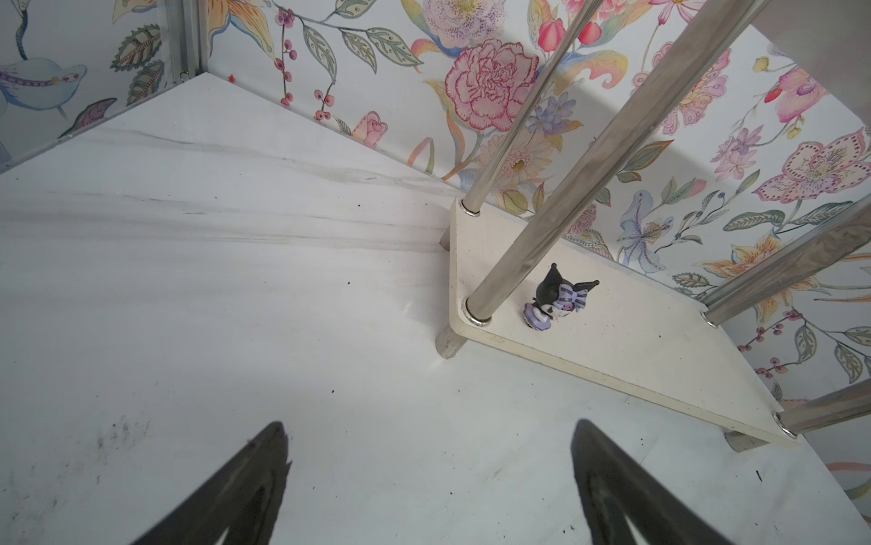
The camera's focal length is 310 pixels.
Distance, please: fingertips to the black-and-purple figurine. 20.4 centimeters
